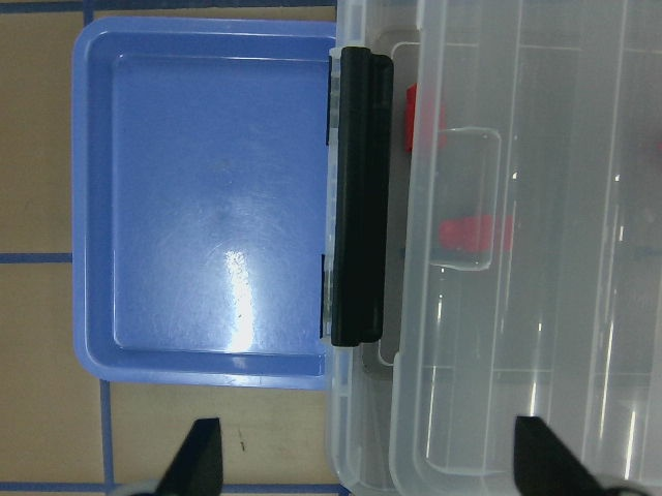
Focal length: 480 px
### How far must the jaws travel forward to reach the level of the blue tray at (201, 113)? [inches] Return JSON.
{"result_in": 12.1}

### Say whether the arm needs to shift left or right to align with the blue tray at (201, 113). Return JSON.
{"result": "left"}

